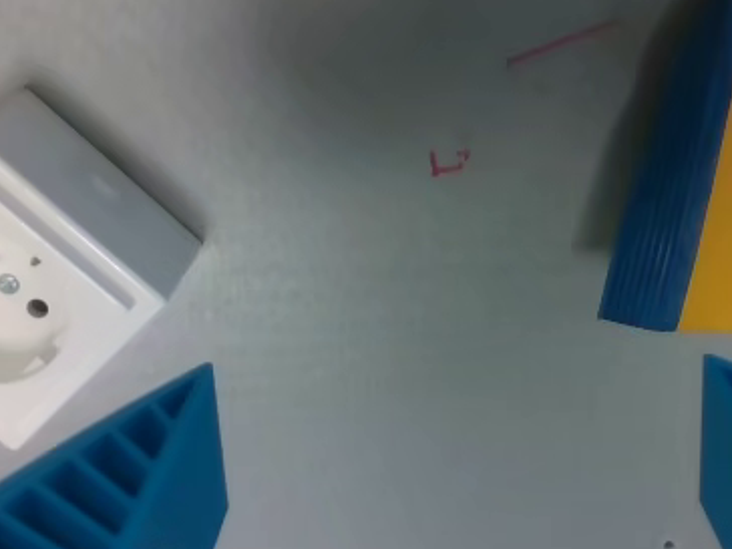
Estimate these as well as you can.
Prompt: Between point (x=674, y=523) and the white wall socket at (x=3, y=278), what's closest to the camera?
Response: the white wall socket at (x=3, y=278)

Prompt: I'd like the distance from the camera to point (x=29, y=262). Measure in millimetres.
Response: roughly 315mm

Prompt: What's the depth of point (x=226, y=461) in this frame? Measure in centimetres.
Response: roughly 38.0cm

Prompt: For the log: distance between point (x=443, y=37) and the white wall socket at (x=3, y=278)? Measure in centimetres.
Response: roughly 13.2cm

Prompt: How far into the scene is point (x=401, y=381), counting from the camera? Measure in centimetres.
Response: roughly 36.8cm

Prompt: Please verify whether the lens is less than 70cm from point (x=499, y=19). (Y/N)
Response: Y

